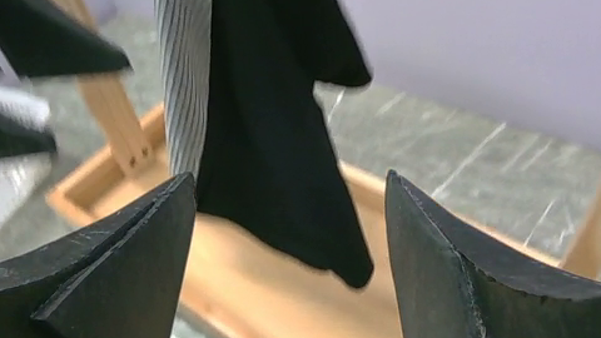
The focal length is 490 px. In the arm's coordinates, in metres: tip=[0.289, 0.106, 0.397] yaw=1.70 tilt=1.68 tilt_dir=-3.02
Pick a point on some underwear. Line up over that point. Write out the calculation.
Underwear: pixel (272, 76)
Spot straight below the gripper: below the image
Error right in the image ~ -0.020 m
Error up in the image ~ 0.113 m
Image right, in the arm's axes = (cos(yaw), sin(yaw)) = (cos(1.70), sin(1.70)) = (-0.129, 0.992)
Image up, in the arm's axes = (-sin(yaw), cos(yaw)) = (-0.992, -0.129)
Move = error right * image right + error up * image up = -0.020 * (-0.129, 0.992) + 0.113 * (-0.992, -0.129) = (-0.110, -0.034) m
New position = tip + move = (0.289, 0.106) + (-0.110, -0.034) = (0.179, 0.072) m
Length of the move = sqrt((-0.110)**2 + (-0.034)**2) = 0.115 m
Lined up before moving (within 0.02 m)? 0.115 >= 0.02, so no
